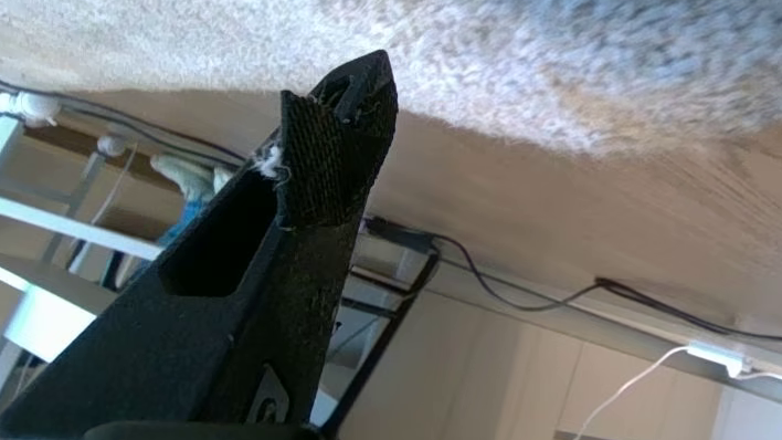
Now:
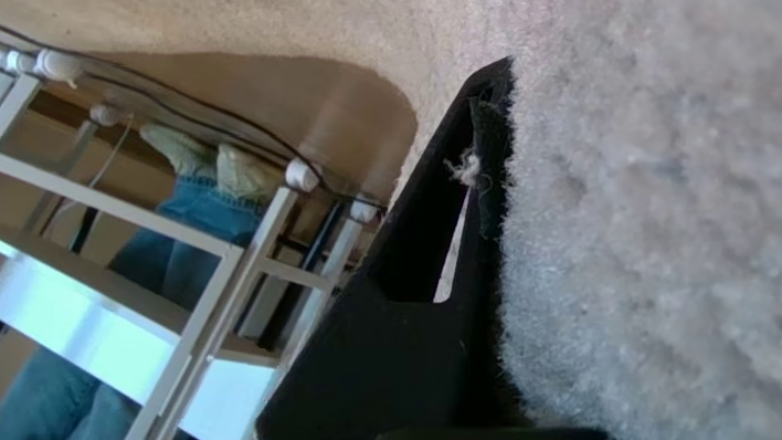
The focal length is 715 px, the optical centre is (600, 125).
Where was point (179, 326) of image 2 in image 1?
hidden
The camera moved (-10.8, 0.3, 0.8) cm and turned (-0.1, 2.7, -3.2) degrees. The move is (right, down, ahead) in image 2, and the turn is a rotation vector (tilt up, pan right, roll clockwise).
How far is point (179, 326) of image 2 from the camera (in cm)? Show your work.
Match in image 1: hidden, so can't triangulate
Estimated depth ≈ 107.6 cm
